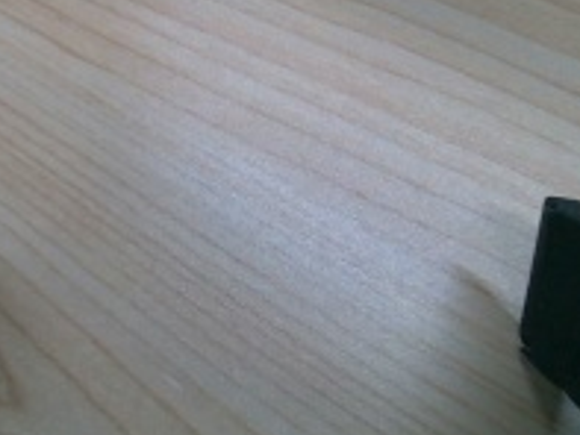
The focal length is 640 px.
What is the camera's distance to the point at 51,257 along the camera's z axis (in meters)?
0.097

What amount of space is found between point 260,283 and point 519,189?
4.8 cm

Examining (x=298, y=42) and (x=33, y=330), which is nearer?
(x=33, y=330)

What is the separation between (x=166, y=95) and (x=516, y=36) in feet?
0.227

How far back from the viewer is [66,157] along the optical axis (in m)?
0.104

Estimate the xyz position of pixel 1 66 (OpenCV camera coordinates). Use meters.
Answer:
(-0.053, -0.028, 0.109)

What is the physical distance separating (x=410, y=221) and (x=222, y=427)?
0.149 feet

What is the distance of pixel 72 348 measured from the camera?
0.093 meters

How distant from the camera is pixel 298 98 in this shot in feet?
0.385

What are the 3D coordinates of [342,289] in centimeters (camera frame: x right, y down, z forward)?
(0.8, 1.1, 10.5)

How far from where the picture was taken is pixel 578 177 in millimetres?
121

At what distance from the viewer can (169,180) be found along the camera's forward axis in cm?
10.6

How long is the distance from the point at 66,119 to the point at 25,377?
45 millimetres

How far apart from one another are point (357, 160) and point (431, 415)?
42 mm

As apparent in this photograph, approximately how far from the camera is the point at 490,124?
0.401 feet

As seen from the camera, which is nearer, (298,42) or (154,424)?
(154,424)

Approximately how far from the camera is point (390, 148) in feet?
0.383

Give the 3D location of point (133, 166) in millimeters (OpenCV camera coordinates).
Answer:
(-27, -9, 106)

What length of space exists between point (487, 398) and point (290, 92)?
0.059m

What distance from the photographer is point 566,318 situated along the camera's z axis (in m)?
0.087

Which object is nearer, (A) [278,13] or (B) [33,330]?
(B) [33,330]
